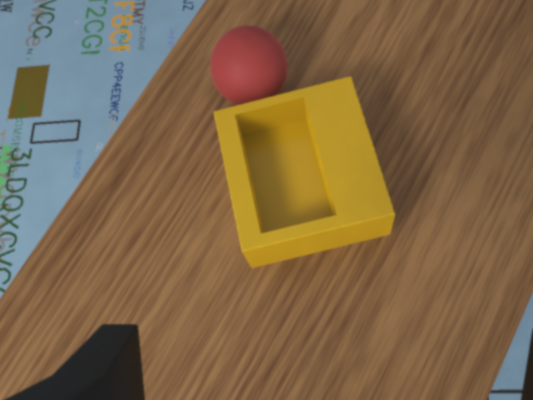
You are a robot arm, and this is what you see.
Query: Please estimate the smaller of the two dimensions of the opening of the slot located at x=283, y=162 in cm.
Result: 3
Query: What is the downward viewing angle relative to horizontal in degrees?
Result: 65
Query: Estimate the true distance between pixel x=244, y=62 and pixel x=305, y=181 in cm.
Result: 6
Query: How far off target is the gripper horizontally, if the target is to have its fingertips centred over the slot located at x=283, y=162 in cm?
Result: 10
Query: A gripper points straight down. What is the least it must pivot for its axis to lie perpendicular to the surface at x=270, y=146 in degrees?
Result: 0
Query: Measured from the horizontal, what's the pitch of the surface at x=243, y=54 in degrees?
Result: 21
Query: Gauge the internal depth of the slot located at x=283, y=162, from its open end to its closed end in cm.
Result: 2
